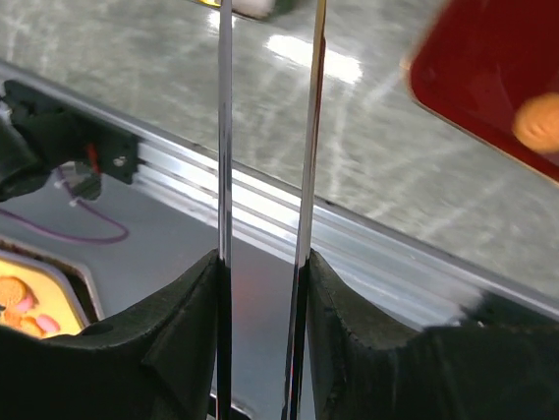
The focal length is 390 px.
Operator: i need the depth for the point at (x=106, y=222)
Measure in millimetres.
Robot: It's roughly 547 millimetres from the lens.
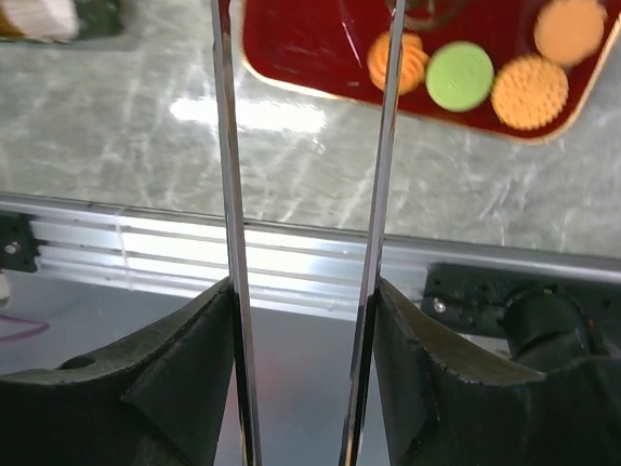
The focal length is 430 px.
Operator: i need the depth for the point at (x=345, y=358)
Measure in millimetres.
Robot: It's roughly 445 millimetres from the lens.
